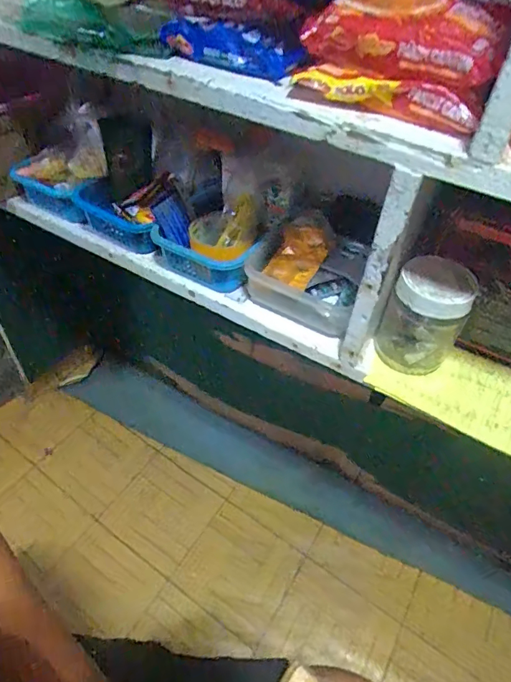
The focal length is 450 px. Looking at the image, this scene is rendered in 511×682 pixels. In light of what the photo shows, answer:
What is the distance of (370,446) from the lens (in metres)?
1.045

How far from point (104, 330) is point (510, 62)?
2.972 ft

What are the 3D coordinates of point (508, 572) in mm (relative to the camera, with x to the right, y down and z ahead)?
(524, 480, 940)

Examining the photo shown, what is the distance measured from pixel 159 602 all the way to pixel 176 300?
60.5 centimetres

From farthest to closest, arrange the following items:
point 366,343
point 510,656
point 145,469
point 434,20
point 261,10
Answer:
point 145,469
point 510,656
point 366,343
point 261,10
point 434,20

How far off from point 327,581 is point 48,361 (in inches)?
33.69

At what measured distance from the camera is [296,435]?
3.593ft

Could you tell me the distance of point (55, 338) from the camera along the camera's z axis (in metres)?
1.116

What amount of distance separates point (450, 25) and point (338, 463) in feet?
3.016

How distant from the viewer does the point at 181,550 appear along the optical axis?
3.230ft

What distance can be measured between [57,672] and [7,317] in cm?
92.3

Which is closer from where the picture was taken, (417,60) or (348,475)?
(417,60)

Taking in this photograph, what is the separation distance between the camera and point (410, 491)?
1021mm

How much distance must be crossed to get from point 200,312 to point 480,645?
85.5 cm

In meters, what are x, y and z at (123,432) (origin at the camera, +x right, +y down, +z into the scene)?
(-0.332, 0.230, 1.141)

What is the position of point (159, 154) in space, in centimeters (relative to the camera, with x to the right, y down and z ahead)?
(-14.0, -27.2, 65.9)

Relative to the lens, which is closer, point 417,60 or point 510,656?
point 417,60

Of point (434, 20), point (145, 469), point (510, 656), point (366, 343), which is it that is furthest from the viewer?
point (145, 469)

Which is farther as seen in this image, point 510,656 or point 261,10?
point 510,656

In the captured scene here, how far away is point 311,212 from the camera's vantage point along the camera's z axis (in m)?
0.567

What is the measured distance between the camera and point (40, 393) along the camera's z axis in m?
1.224

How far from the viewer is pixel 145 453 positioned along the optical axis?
1112mm

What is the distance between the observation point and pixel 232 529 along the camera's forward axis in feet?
3.322
